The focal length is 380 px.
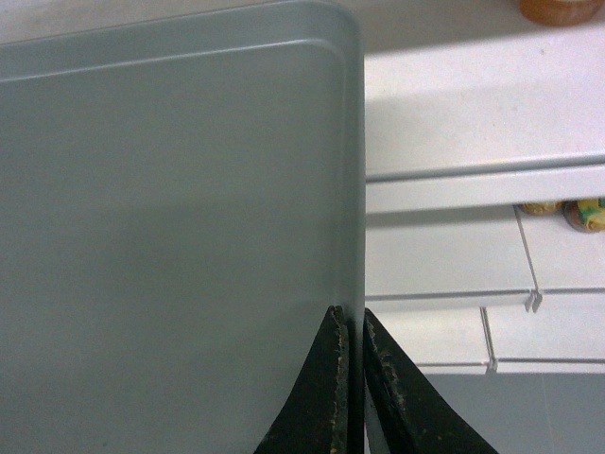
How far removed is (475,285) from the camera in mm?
532

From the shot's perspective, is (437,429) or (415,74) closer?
(437,429)

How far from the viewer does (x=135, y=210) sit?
140mm

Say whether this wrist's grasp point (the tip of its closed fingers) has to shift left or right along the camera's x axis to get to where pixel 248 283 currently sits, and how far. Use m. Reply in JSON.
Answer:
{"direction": "left", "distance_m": 0.028}

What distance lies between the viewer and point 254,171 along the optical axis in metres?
0.14

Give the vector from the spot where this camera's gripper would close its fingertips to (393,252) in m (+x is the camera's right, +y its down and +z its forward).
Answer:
(0.118, 0.004, 0.471)

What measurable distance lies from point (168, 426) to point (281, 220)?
6.8cm

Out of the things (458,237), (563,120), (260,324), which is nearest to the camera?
(260,324)

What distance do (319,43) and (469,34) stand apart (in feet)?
0.82

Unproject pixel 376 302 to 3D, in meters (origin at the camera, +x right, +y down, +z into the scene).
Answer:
(0.097, 0.099, 0.549)

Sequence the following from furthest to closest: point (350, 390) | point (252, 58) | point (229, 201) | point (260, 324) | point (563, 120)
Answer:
point (563, 120)
point (252, 58)
point (229, 201)
point (260, 324)
point (350, 390)

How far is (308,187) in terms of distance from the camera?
0.430ft

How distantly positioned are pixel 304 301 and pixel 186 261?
0.04 m

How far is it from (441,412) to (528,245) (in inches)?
22.17

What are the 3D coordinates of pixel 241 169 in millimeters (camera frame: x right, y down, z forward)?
(-25, -24, 141)

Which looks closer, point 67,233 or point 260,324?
point 260,324

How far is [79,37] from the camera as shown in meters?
0.18

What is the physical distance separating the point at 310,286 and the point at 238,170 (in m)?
0.06

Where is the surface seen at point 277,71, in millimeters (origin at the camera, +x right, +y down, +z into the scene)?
(-14, -70, 163)

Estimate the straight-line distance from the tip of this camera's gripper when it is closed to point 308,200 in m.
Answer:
0.04

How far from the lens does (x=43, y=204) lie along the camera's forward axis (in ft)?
0.49

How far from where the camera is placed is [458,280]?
1.768ft

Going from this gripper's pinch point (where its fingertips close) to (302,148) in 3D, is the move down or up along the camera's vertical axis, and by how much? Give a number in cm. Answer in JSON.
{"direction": "up", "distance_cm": 5.4}

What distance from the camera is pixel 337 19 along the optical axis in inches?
6.05

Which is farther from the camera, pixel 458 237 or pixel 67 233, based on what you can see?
pixel 458 237

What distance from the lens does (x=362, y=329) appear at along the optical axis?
88mm

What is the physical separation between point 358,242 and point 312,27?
4.26 inches
